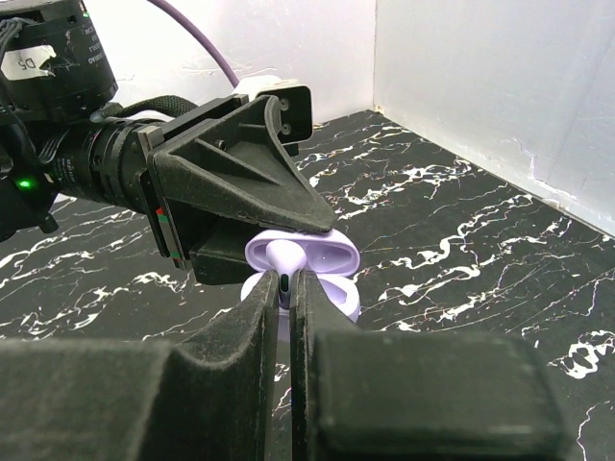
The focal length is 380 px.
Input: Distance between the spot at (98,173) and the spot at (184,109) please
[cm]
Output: 6.4 centimeters
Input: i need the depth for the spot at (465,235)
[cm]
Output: 46.1 centimeters
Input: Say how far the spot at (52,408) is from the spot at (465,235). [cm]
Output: 48.2 centimeters
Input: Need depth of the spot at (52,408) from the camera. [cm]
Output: 2.9 centimeters
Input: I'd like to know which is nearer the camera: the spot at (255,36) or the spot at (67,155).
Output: the spot at (67,155)
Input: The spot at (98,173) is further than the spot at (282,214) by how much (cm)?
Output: 6.5 centimeters
